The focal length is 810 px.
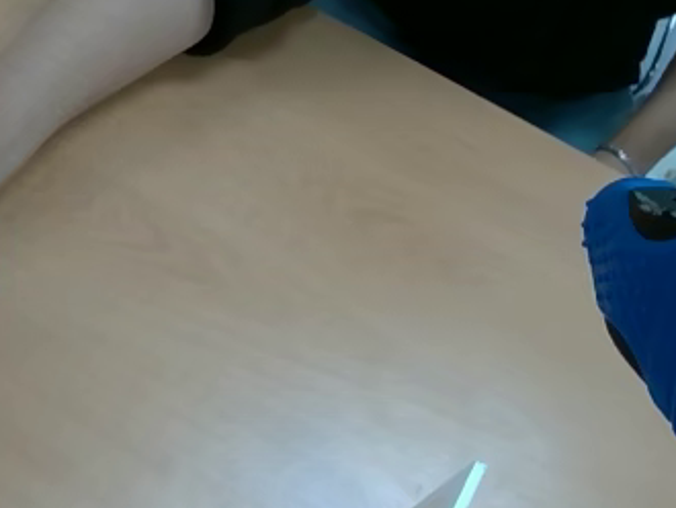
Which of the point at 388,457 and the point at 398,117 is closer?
the point at 388,457

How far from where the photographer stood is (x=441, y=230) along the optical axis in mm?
558

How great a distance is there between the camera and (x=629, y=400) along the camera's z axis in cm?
52.5

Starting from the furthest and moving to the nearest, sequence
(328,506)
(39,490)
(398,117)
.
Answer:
(398,117) > (328,506) > (39,490)

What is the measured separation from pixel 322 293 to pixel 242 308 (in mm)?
52

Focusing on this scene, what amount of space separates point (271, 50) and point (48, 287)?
0.866ft

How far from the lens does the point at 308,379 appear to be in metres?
0.461

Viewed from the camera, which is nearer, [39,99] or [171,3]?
[39,99]

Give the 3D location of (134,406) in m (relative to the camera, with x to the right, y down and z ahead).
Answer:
(-0.104, 0.077, 0.421)

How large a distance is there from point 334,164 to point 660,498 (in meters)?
0.297

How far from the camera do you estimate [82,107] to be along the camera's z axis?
0.484m

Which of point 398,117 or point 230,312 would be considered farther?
point 398,117

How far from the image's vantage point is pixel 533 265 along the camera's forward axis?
0.568m

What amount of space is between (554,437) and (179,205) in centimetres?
26.8

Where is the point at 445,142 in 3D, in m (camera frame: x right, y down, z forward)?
(0.083, -0.086, 0.613)

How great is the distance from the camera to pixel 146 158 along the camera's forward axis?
512 mm

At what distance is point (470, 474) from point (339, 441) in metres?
0.112

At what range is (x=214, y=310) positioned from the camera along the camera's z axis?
1.529 feet

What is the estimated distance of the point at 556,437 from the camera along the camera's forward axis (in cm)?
49.1

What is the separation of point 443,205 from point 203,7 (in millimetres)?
214

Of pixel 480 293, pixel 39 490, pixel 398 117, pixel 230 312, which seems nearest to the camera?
pixel 39 490

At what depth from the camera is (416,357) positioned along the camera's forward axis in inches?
19.40

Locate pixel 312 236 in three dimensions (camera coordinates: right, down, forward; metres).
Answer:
(-0.016, -0.012, 0.520)
